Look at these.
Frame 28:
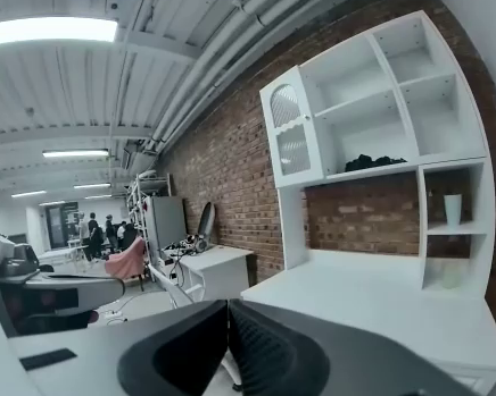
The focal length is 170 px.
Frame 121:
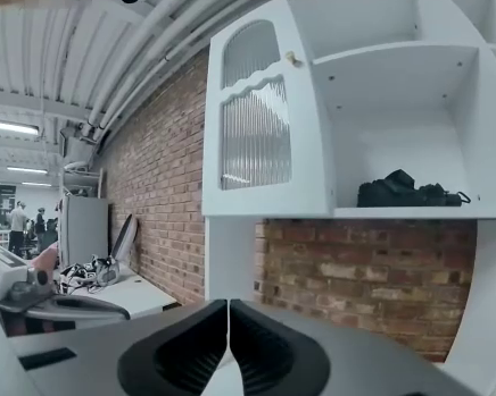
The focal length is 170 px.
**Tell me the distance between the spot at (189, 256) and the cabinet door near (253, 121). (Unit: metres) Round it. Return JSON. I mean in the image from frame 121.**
{"result_m": 0.8}

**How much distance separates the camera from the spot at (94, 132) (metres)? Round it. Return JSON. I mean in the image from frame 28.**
{"result_m": 2.2}

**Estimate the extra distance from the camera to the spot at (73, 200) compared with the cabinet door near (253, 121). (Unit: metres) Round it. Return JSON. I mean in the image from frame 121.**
{"result_m": 1.0}

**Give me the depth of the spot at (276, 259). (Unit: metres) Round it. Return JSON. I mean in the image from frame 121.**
{"result_m": 0.6}

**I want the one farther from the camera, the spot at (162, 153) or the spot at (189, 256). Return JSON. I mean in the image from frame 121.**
{"result": "spot at (162, 153)"}

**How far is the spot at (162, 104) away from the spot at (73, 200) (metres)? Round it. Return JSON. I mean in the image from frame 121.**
{"result_m": 1.5}

